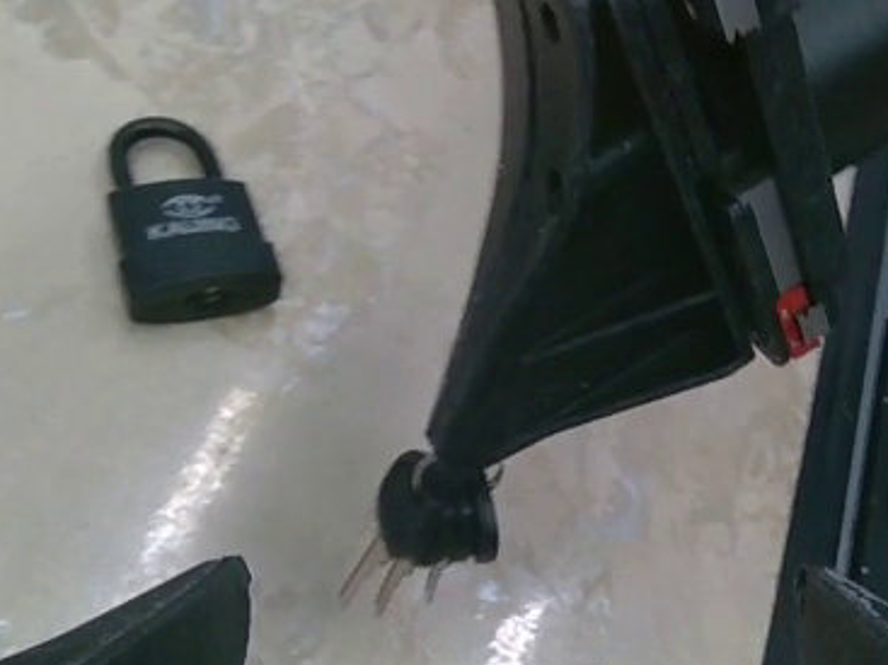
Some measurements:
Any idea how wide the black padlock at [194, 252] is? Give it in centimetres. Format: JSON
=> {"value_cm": 5}
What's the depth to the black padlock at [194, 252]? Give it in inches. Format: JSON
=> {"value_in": 14}
